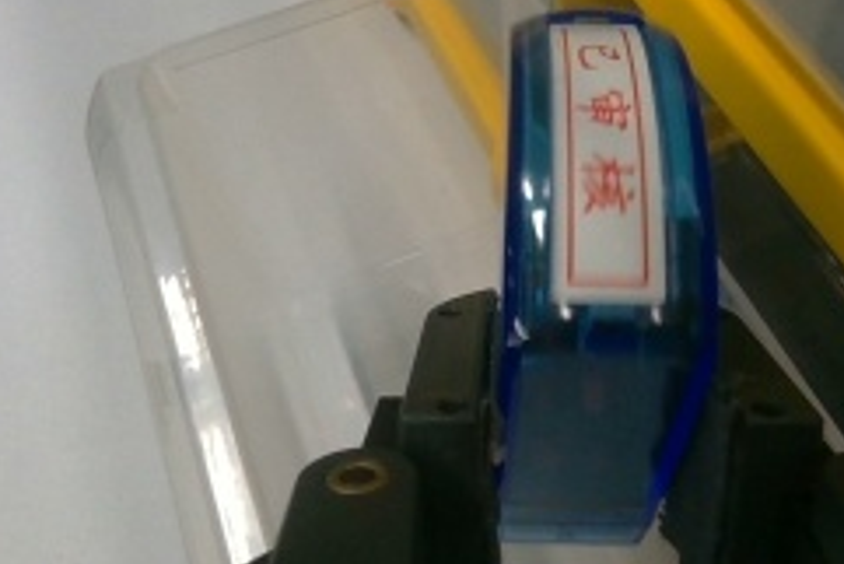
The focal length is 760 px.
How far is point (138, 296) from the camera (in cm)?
10.8
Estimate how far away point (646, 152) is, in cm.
7.9
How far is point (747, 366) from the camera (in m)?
0.085
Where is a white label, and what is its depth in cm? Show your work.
Pixel: (607, 134)
Edges: (555, 164), (660, 164)
Size in pixels = 660 - 555 = 105 px
Actual size ≈ 1.1 cm
Distance from the camera = focal length * actual size / size in pixels = 760 * 1.1 / 105 = 8.0 cm
